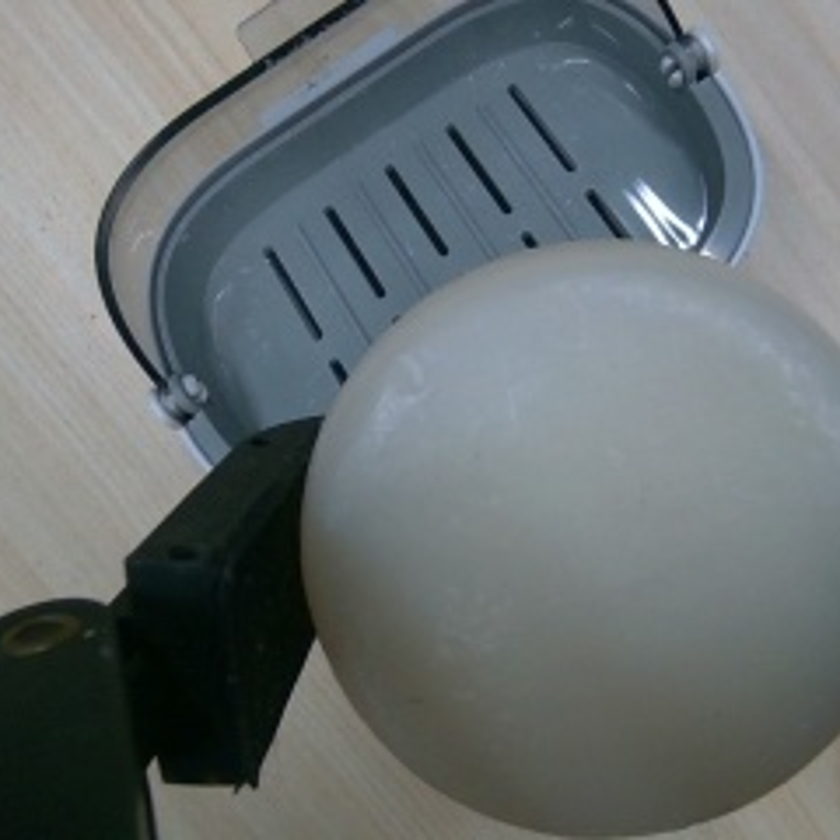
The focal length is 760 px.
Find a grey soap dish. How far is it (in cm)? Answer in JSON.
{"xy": [393, 155], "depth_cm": 16.9}
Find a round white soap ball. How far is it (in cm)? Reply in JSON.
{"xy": [607, 533], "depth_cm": 7.4}
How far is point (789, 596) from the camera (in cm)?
7.5
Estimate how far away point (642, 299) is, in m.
0.07
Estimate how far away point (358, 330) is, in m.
0.17
